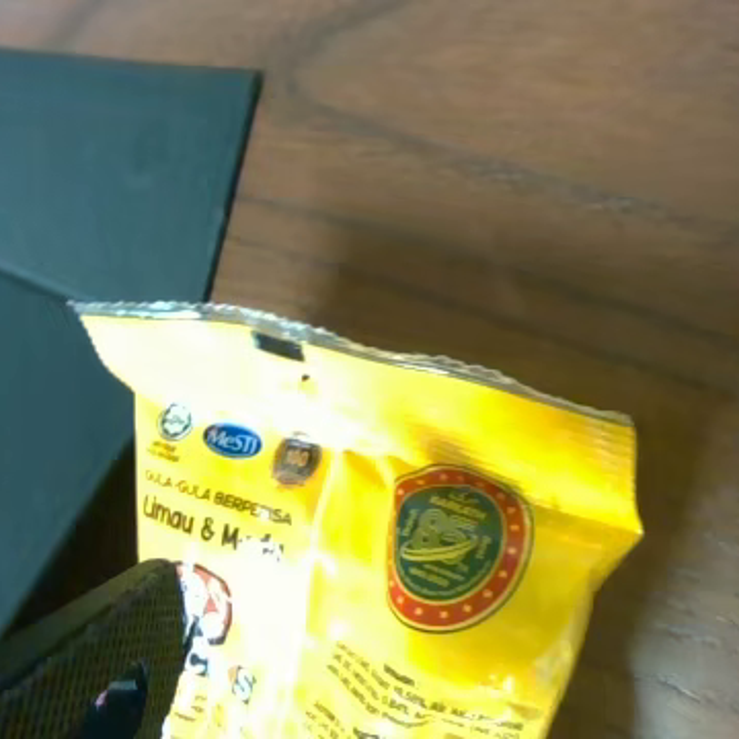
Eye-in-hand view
finger-to-yellow packet gap = 1.0 inches
